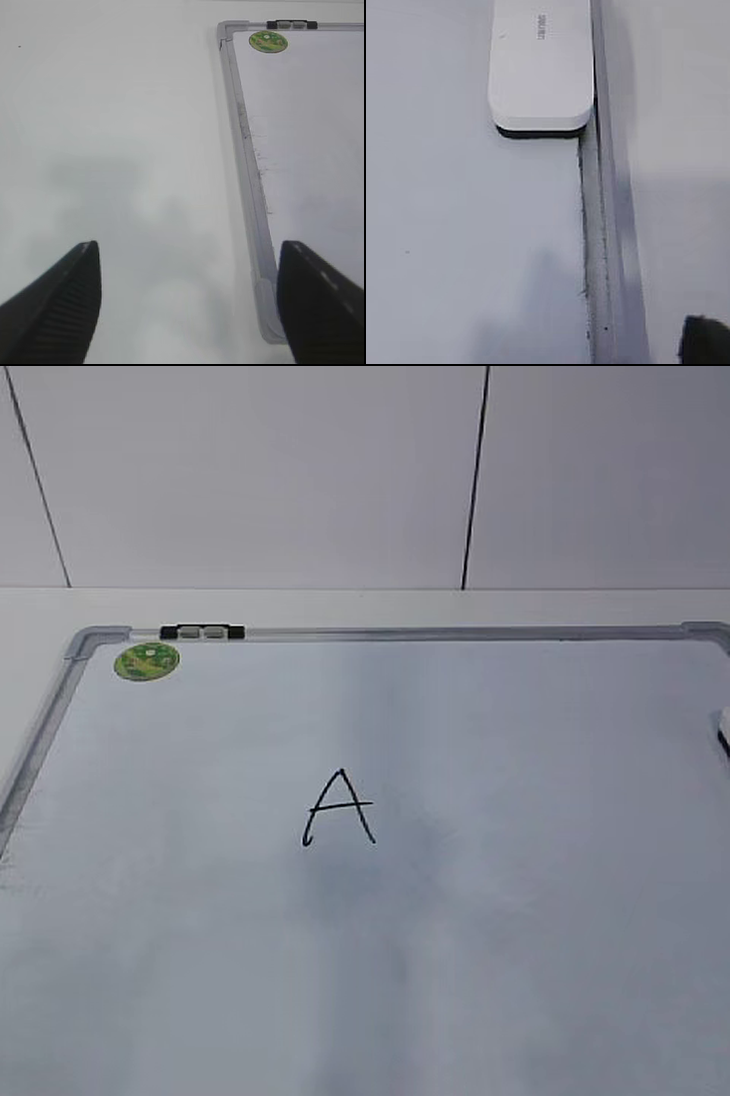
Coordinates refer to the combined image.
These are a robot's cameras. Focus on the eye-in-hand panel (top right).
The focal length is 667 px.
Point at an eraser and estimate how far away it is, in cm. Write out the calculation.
Pixel: (541, 49)
Edge pixels: (490, 55), (592, 55)
Span in the image = 592 − 490 = 102 px
Actual span ≈ 6.1 cm
Depth = focal length × actual span / span in the image = 667 × 6.1 / 102 = 39.9 cm
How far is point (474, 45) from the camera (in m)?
0.452
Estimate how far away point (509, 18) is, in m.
0.422
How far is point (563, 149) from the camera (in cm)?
39.6
